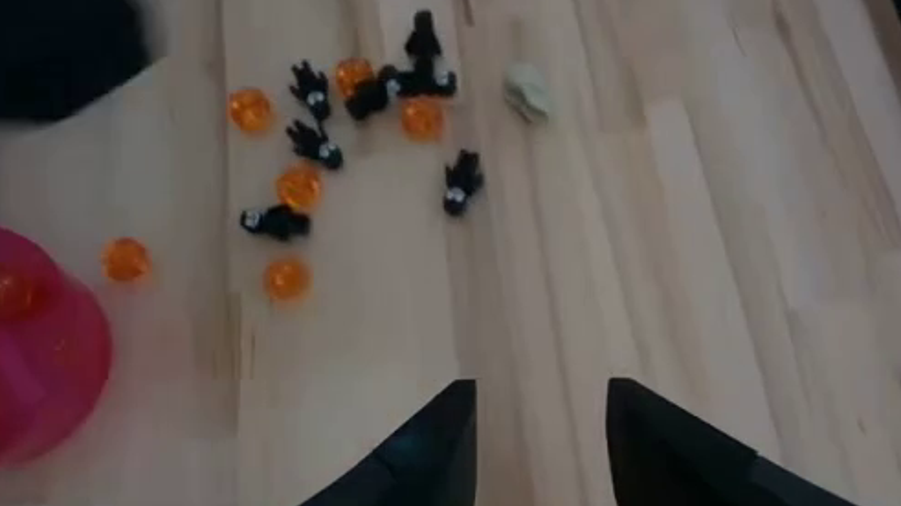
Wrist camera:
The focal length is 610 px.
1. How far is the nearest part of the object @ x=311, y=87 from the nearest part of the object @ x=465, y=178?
7.7 cm
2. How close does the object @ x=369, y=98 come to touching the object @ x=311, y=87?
1.2 cm
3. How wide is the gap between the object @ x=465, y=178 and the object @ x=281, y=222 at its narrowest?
7.0 cm
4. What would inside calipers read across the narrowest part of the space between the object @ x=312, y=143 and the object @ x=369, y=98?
1.8 cm
